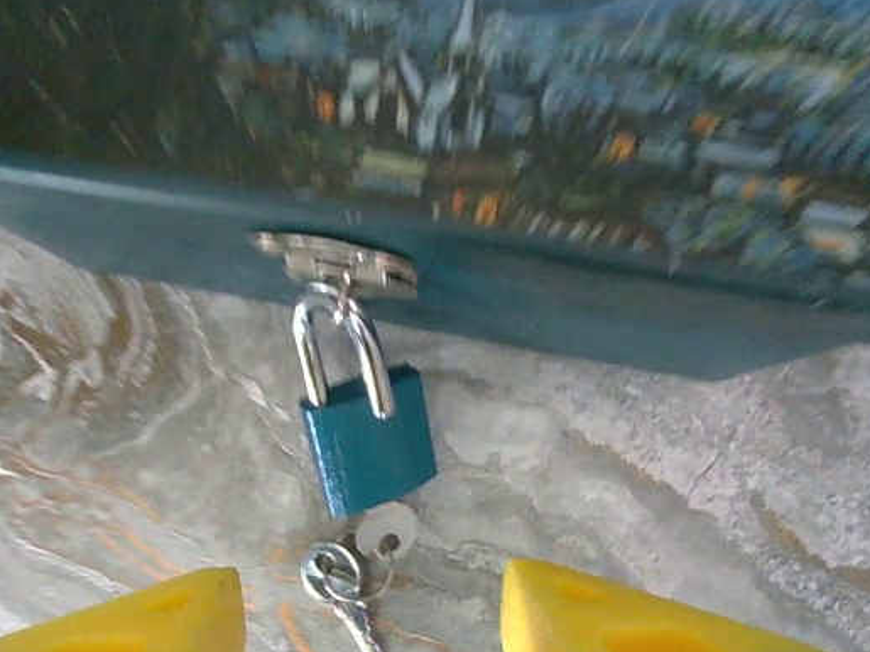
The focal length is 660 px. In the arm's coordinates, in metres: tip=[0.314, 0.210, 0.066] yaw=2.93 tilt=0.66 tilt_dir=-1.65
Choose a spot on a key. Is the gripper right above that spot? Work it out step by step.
Key: at (331, 573)
Where the gripper would land: (396, 556)
Offset right in the picture: about -0.015 m
Offset up in the picture: about -0.003 m
Picture right, in the arm's axes = (cos(yaw), sin(yaw)) = (cos(2.93), sin(2.93)) = (-0.978, 0.210)
Picture up, in the arm's axes = (-sin(yaw), cos(yaw)) = (-0.210, -0.978)
Move = offset right * picture right + offset up * picture up = -0.015 * (-0.978, 0.210) + (-0.003) * (-0.210, -0.978) = (0.015, 0.000) m
Goal = tip + move = (0.314, 0.210) + (0.015, 0.000) = (0.329, 0.210) m
Distance to move = sqrt(0.015^2 + 0.000^2) = 0.015 m
Lined up (within 0.02 m)? 0.015 < 0.02, so yes
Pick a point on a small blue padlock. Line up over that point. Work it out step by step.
Small blue padlock: at (365, 448)
Where the gripper would land: (396, 556)
Offset right in the picture: about -0.005 m
Offset up in the picture: about 0.022 m
Picture right, in the arm's axes = (cos(yaw), sin(yaw)) = (cos(2.93), sin(2.93)) = (-0.978, 0.210)
Picture up, in the arm's axes = (-sin(yaw), cos(yaw)) = (-0.210, -0.978)
Move = offset right * picture right + offset up * picture up = -0.005 * (-0.978, 0.210) + 0.022 * (-0.210, -0.978) = (0.000, -0.023) m
Goal = tip + move = (0.314, 0.210) + (0.000, -0.023) = (0.314, 0.187) m
Distance to move = sqrt(0.000^2 + (-0.023)^2) = 0.023 m
Lined up already (within 0.02 m)? 0.023 >= 0.02, so no
